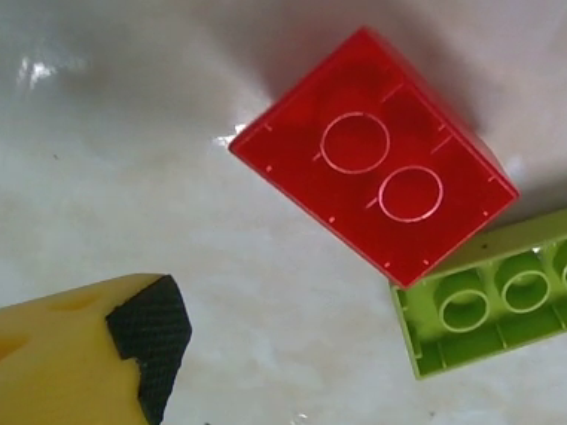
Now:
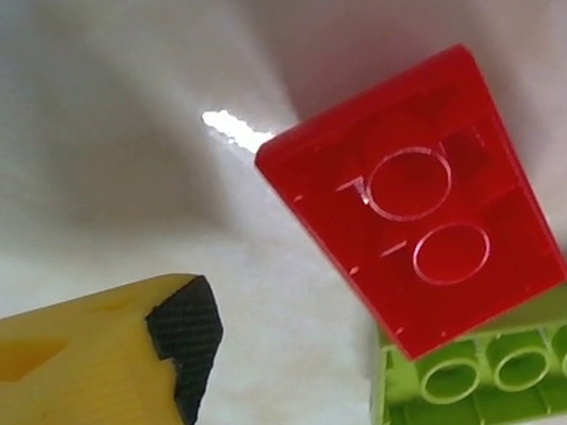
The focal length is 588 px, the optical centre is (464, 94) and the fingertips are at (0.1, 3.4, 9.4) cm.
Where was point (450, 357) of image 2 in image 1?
[457, 289]
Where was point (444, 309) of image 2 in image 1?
[421, 242]
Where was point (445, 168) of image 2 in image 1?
[380, 125]
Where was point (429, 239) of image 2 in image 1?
[388, 185]
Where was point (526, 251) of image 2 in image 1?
[475, 182]
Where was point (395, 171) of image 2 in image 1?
[344, 134]
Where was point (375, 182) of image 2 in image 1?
[327, 145]
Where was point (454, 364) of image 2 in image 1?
[463, 295]
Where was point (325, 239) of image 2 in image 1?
[300, 198]
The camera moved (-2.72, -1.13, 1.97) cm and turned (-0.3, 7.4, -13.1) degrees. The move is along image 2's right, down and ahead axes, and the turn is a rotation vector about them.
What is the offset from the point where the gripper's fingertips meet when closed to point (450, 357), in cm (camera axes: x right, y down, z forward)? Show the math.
Match in image 1: (457, 289)
Lens distortion: small
Corrected for the turn = (457, 289) rotated by (0.3, -7.4, 13.1) degrees = (337, 273)
Parallax in x = 337 - 450 = -113 px
Pixels from centre = 337 - 464 = -127 px
Depth = (focal length * move right - pixels from centre * move ahead) / parallax = (588 * (-2.72) - (-127) * 1.97) / (-113) = (-1599.36 - (-250.19)) / (-113) = -1349.17 / (-113) = 11.9 cm
Right of the camera = (x - centre x) * depth / focal length = (450 - 464) * 11.9 / 588 = -0.3 cm
Down from the camera = (y - centre y) * depth / focal length = (357 - 94) * 11.9 / 588 = 5.3 cm
From the fingertips = (right, down, depth) - fingertips = (-0.3, 5.3, 11.9) - (0.1, 3.4, 9.4) = (-0.4, 1.9, 2.5) cm
Between the fingers? no
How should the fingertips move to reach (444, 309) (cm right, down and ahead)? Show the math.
Match in image 1: (421, 242)
Lens distortion: small
Corrected for the turn = (421, 242) rotated by (0.3, -7.4, 13.1) degrees = (311, 219)
Parallax in x = 311 - 444 = -133 px
Pixels from centre = 311 - 464 = -153 px
Depth = (focal length * move right - pixels from centre * move ahead) / parallax = (588 * (-2.72) - (-153) * 1.97) / (-133) = (-1599.36 - (-301.41)) / (-133) = -1297.95 / (-133) = 9.8 cm
Right of the camera = (x - centre x) * depth / focal length = (444 - 464) * 9.8 / 588 = -0.3 cm
Down from the camera = (y - centre y) * depth / focal length = (309 - 94) * 9.8 / 588 = 3.6 cm
From the fingertips = (right, down, depth) - fingertips = (-0.3, 3.6, 9.8) - (0.1, 3.4, 9.4) = (-0.4, 0.2, 0.4) cm
Between the fingers? yes
